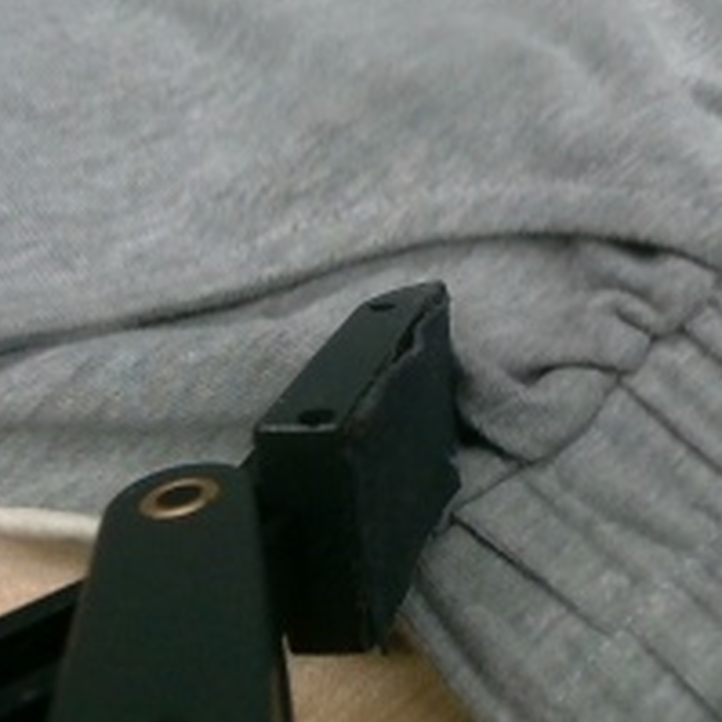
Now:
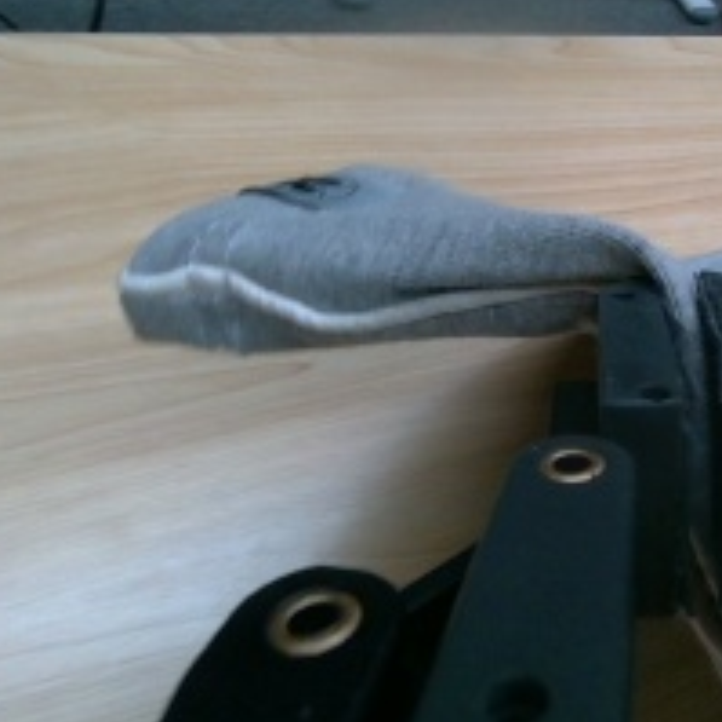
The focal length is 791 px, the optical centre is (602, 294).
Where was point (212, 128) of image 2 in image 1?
out of view
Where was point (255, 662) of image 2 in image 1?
on the gripper
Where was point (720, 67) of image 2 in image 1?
out of view
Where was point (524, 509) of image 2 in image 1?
on the gripper
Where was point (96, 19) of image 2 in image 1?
out of view
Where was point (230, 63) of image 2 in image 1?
out of view
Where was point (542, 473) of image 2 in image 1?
on the gripper
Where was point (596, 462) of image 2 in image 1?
on the gripper
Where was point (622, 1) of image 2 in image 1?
out of view
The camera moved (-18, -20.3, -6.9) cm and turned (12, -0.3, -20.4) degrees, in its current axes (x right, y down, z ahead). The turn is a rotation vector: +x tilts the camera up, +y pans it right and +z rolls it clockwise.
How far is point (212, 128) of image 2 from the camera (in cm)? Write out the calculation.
In image 1: out of view, so can't triangulate
Depth by eye ≈ 31.2 cm
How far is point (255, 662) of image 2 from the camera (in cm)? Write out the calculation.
In image 1: it moves with the camera, so can't triangulate
Depth by eye ≈ 5.2 cm
